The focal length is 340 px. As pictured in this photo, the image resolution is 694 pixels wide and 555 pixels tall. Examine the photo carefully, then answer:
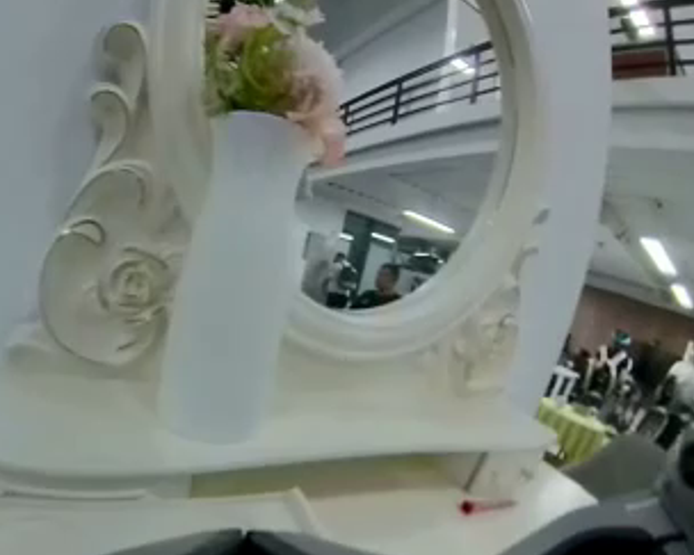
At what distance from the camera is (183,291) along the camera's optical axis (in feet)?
0.750

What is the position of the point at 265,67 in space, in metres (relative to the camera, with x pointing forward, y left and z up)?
(0.215, 0.045, 0.139)

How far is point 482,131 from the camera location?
3683mm

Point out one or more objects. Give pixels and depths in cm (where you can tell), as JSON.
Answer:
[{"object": "oval mirror", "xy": [412, 117]}, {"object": "tall white vase", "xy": [233, 288], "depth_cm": 23.4}, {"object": "red stick", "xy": [482, 505], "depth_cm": 40.0}]

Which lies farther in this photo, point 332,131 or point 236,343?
point 332,131

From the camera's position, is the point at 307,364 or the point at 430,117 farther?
the point at 430,117

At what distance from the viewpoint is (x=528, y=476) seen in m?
0.465

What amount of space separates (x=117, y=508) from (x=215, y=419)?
98 mm

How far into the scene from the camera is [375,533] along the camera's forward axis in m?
0.299

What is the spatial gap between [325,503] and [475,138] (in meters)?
4.102

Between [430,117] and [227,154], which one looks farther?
[430,117]

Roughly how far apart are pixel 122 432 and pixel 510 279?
1.822 feet

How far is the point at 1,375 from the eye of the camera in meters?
0.196

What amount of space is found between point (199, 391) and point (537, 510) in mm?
514

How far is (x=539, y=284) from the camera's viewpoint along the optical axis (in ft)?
2.103

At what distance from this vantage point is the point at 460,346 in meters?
0.523

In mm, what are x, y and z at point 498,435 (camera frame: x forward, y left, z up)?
(431, -210, -195)

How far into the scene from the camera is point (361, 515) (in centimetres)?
32.1
